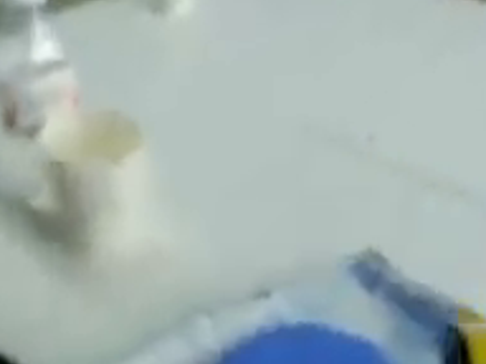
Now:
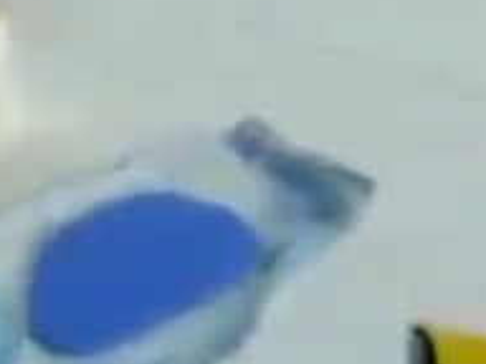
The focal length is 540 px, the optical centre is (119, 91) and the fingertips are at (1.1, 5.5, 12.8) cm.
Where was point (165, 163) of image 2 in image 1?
[302, 294]
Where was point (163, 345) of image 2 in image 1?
out of view
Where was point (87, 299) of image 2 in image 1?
out of view
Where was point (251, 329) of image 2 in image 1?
out of view
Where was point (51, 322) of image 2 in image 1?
out of view
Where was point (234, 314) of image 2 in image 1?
out of view
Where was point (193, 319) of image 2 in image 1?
out of view
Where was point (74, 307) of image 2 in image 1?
out of view
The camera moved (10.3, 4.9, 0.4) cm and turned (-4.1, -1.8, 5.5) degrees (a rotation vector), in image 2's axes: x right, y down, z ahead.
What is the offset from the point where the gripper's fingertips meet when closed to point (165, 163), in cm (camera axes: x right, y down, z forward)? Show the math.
Match in image 1: (302, 294)
Lens distortion: too large to triangulate
Depth ≈ 29.9 cm
Right of the camera = (x − centre x) × depth / focal length = (165 − 119) × 29.9 / 540 = 2.5 cm
Down from the camera = (y − centre y) × depth / focal length = (163 − 91) × 29.9 / 540 = 4.0 cm
Offset = (right, down, depth) − fingertips = (2.5, 4.0, 29.9) − (1.1, 5.5, 12.8) = (1.4, -1.5, 17.1) cm
Would the fingertips close on that exact spot? no
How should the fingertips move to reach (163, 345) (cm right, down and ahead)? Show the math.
Match in image 1: out of view, so can't triangulate
Depth ≈ 20.3 cm
Right of the camera ≈ 1.8 cm
Down from the camera ≈ 10.4 cm
Offset = (right, down, depth) − fingertips = (1.8, 10.4, 20.3) − (1.1, 5.5, 12.8) = (0.7, 4.9, 7.5) cm
Would the fingertips close on that exact spot? no
